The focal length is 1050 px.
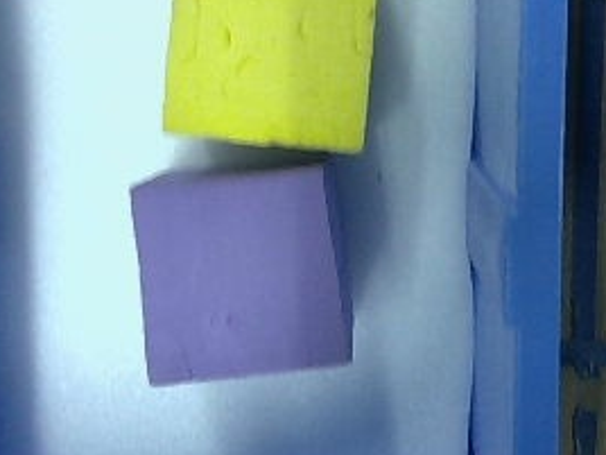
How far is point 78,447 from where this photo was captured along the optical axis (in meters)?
0.39

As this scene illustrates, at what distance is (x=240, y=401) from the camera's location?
38.5cm

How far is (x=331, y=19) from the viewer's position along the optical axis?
304 millimetres

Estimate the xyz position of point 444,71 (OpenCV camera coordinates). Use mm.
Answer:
(49, -55, 362)

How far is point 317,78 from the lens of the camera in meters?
0.31

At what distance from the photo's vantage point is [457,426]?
1.246ft

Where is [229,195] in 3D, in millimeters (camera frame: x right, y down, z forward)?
(-21, -9, 314)

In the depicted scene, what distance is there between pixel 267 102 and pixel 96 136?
9.1 cm

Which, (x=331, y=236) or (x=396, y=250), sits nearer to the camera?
(x=331, y=236)

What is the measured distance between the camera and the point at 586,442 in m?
0.41

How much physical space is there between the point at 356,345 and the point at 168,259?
9.1cm

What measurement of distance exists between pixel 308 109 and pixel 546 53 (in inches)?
3.11

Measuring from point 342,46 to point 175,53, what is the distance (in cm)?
4.9

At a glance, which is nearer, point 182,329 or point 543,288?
point 543,288

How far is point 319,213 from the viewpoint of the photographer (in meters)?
0.31

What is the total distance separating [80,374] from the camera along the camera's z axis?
38.7 centimetres

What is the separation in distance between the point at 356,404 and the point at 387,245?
2.32 inches

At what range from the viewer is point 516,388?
0.882ft

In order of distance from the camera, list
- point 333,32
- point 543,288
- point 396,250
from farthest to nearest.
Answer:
point 396,250 → point 333,32 → point 543,288

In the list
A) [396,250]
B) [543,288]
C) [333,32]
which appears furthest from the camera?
[396,250]

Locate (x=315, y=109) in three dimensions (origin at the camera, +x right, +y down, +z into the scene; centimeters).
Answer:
(0.4, -3.5, 30.8)

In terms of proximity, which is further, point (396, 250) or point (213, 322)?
point (396, 250)

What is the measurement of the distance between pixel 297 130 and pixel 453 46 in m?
0.08
